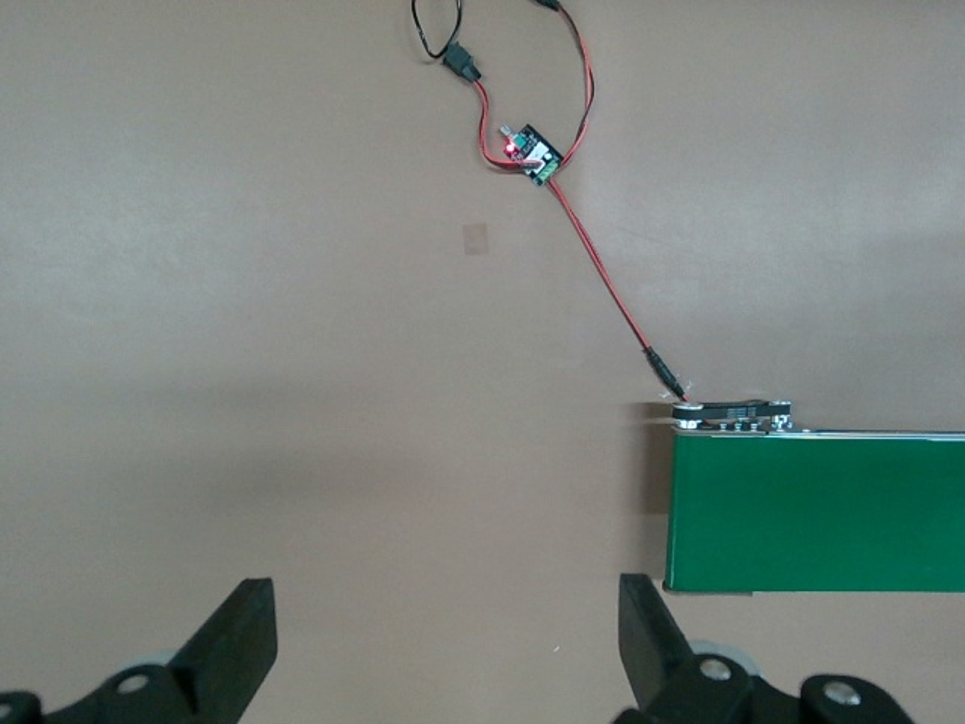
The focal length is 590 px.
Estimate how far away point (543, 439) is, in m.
0.60
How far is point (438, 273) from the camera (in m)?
0.57
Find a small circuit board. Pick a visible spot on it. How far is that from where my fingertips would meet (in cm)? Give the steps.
Where the fingertips would meet: at (450, 589), depth ≈ 16.4 cm
Small circuit board: at (528, 147), depth ≈ 55.3 cm
Ahead = object depth - fingertip depth = 55.3 - 16.4 = 38.9 cm
Right of the fingertips ≈ 4.9 cm
Down from the fingertips ≈ -27.2 cm
Distance = sqrt(ahead^2 + right^2 + down^2) = sqrt(38.9^2 + 4.9^2 + (-27.2)^2) = 47.7 cm
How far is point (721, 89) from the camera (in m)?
0.56
